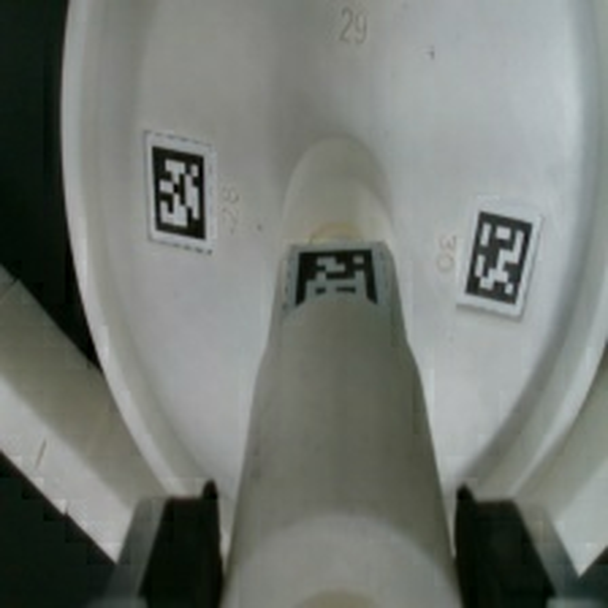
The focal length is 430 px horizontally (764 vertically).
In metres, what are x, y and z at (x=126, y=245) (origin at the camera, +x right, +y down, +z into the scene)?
(-0.074, -0.012, 0.174)

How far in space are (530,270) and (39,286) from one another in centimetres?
20.4

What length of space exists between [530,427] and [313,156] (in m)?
0.108

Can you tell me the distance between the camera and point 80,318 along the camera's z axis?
7.49 inches

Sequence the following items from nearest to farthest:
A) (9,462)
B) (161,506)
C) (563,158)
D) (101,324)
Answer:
1. (161,506)
2. (563,158)
3. (101,324)
4. (9,462)

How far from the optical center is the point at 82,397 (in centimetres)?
18.3

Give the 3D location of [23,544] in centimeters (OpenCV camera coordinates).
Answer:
(-15.5, 7.5, 23.4)

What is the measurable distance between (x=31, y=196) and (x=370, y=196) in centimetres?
13.9

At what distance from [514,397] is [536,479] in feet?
0.064

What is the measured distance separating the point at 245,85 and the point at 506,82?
3.58 inches

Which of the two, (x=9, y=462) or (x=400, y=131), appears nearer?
(x=400, y=131)

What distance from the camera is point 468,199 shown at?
15.9 cm

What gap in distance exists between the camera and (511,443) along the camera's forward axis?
0.181m

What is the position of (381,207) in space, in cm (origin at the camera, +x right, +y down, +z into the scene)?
(2.7, -1.9, 15.8)

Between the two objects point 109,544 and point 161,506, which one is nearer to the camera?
point 161,506

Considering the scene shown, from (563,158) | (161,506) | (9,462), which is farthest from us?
(9,462)

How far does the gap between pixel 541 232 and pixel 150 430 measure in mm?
164

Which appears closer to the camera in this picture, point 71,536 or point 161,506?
point 161,506

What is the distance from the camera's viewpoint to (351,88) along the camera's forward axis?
0.152 meters

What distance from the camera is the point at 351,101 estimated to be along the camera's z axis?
15.4 cm

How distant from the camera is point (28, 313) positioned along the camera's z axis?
0.182m

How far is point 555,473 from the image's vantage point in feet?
0.559

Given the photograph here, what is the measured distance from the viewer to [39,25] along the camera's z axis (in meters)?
0.159
